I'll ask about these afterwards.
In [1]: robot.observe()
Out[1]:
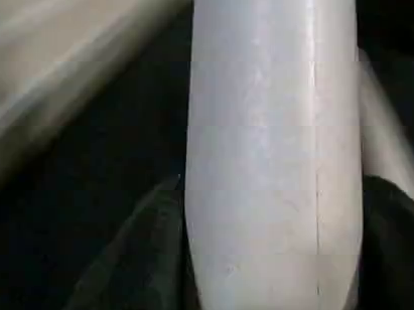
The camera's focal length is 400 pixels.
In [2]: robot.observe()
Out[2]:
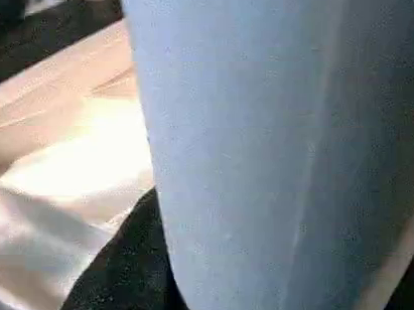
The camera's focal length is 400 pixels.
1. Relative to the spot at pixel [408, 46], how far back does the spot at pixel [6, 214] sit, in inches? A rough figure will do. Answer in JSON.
{"result_in": 10}
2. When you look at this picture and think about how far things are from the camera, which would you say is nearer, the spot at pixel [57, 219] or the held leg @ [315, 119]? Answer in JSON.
{"result": "held leg @ [315, 119]"}
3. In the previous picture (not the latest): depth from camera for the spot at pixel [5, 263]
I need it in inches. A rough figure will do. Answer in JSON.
{"result_in": 8}
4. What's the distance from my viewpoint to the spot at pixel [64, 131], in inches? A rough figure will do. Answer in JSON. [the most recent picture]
{"result_in": 15}
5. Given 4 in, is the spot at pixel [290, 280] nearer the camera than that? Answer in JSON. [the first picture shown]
{"result": true}
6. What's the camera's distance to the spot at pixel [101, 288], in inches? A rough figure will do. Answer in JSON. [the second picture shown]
{"result_in": 3}
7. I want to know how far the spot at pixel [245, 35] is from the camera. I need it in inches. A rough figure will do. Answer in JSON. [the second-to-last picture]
{"result_in": 3}
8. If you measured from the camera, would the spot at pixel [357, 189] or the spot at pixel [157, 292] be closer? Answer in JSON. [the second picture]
{"result": "spot at pixel [357, 189]"}
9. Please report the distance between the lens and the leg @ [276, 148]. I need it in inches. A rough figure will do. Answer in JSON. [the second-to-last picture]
{"result_in": 3}
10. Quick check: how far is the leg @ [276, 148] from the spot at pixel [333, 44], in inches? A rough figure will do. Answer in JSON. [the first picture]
{"result_in": 1}
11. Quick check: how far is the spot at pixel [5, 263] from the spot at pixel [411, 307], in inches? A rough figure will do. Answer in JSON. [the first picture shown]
{"result_in": 7}
